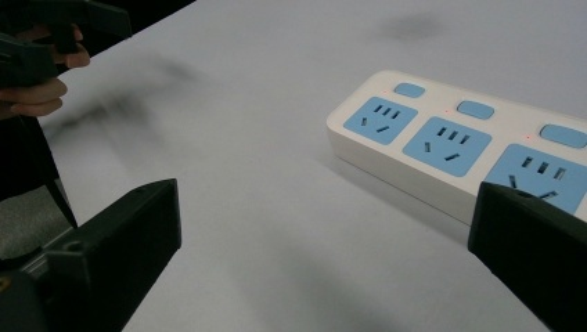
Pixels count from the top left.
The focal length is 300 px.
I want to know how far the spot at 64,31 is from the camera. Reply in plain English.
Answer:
28.1 cm or so.
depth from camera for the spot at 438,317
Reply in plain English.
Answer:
13.7 cm, roughly.
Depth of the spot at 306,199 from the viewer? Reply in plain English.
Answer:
The camera is 19.9 cm from the spot at 306,199.
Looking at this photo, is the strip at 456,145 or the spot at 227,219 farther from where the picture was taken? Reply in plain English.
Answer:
It would be the spot at 227,219.
